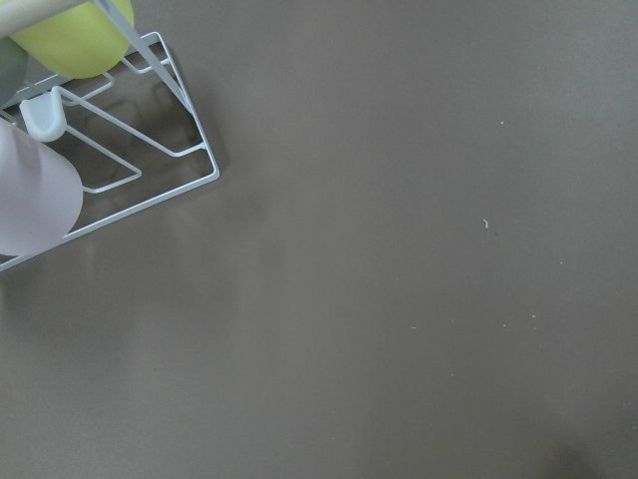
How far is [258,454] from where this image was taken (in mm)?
374

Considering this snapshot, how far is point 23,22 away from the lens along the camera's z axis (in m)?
0.22

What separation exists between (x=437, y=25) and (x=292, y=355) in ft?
1.00

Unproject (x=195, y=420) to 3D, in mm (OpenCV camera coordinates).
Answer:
(-100, 145, 376)

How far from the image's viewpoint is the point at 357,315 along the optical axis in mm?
380

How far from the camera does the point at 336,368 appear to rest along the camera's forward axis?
0.38 m

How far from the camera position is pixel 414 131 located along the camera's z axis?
15.34 inches

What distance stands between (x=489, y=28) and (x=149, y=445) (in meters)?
0.45

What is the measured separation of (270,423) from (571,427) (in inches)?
9.60

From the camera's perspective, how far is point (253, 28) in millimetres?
395

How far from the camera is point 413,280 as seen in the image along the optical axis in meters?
0.38

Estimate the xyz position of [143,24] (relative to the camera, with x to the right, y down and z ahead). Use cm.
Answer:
(-15.1, -18.6, 39.5)

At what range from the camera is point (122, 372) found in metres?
0.38

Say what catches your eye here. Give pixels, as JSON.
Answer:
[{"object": "wire cup rack", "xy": [110, 141]}]

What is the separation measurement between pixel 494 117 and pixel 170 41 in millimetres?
282
